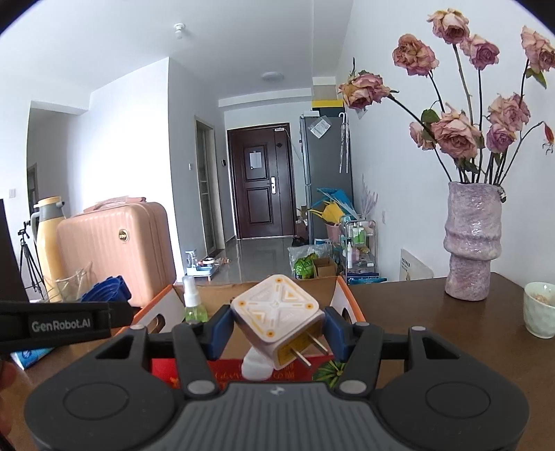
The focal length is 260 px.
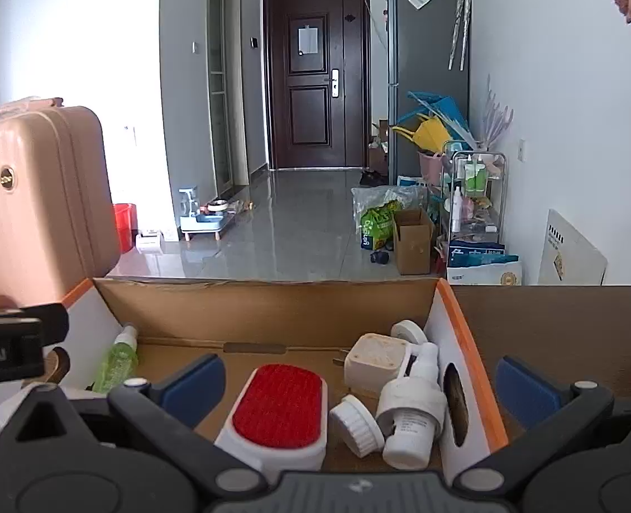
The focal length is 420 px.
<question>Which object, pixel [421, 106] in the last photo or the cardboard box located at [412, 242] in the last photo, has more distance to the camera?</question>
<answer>Pixel [421, 106] in the last photo.</answer>
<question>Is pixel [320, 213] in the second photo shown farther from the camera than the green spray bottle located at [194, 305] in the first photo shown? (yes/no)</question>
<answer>Yes.</answer>
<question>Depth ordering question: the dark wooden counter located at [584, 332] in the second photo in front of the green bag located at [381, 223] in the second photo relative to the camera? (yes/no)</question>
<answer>Yes.</answer>
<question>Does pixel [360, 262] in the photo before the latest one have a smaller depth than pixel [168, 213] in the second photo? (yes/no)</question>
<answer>Yes.</answer>
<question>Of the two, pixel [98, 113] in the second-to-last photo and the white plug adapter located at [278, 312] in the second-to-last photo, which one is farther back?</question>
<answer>Pixel [98, 113] in the second-to-last photo.</answer>
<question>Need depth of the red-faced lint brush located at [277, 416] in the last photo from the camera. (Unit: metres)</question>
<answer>0.21 metres.</answer>
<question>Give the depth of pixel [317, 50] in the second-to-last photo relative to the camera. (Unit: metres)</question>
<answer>2.33 metres.</answer>
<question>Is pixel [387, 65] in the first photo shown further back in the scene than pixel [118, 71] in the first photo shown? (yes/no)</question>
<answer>No.</answer>
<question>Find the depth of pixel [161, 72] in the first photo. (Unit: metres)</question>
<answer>2.25 metres.</answer>
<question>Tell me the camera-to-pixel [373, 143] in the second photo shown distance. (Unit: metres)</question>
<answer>4.21 metres.</answer>
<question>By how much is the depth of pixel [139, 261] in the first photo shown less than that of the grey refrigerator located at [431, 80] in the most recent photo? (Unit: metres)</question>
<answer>2.09 metres.</answer>
